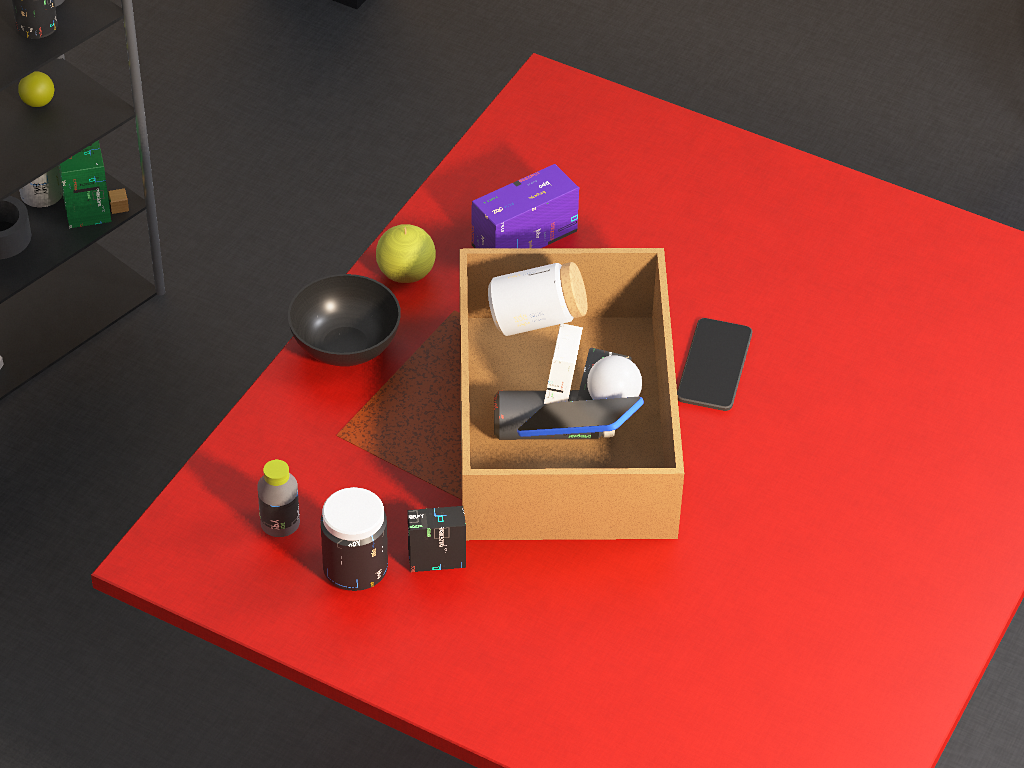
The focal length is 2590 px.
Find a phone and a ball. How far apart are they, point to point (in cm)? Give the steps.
Phone: at (714, 364), depth: about 331.2 cm
Ball: at (614, 378), depth: about 312.6 cm
Difference in the image plane: about 13.7 cm
Depth difference = 331.2 - 312.6 = 18.6 cm
Straight-line distance = sqrt(difference in the image plane^2 + depth difference^2) = sqrt(13.7^2 + 18.6^2) = 23.1 cm
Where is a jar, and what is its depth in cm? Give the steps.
Pixel: (354, 539)
Edge pixels: (352, 488), (355, 590)
Size in pixels = sqrt((355 - 352)^2 + (590 - 488)^2) = 102 px
Actual size: about 12.3 cm
Distance from the camera = focal length * actual size / size in pixels = 2590 * 12.3 / 102 = 312.3 cm
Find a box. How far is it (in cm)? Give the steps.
Pixel: (527, 212)
Edge pixels: (471, 240), (578, 192)
Size in pixels = sqrt((578 - 471)^2 + (240 - 192)^2) = 117 px
Actual size: about 15.5 cm
Distance from the camera = focal length * actual size / size in pixels = 2590 * 15.5 / 117 = 343.1 cm
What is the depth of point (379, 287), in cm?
333.4
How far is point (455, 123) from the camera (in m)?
4.75
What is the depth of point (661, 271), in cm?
326.5
